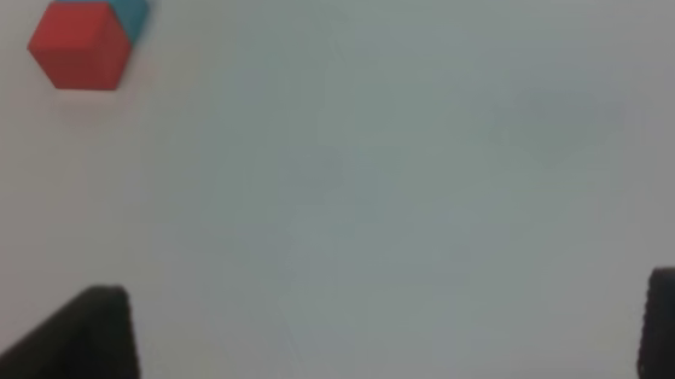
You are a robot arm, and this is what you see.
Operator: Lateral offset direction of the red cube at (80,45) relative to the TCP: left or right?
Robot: left
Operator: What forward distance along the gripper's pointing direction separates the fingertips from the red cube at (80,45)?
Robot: 33.6 cm
